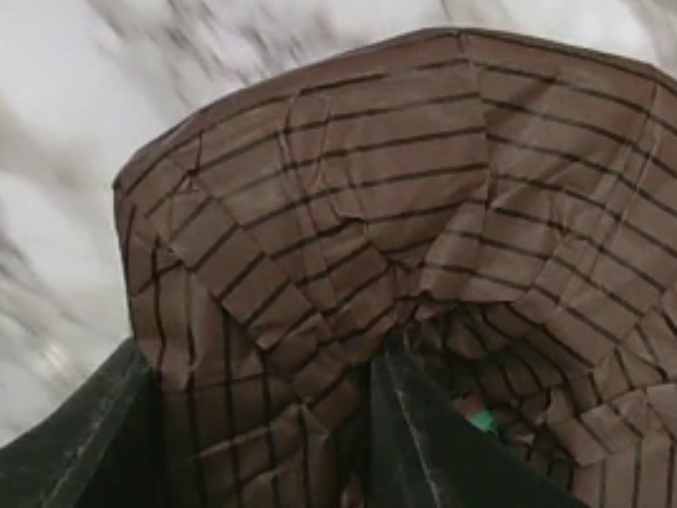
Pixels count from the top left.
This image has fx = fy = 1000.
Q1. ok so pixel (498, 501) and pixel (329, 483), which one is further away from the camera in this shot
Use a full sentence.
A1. Of pixel (498, 501) and pixel (329, 483), the one farther from the camera is pixel (329, 483).

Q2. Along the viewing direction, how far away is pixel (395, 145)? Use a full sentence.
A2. The camera sees pixel (395, 145) at a depth of 13.5 cm.

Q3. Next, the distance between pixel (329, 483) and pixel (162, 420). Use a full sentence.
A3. The direct distance between pixel (329, 483) and pixel (162, 420) works out to 2.4 cm.

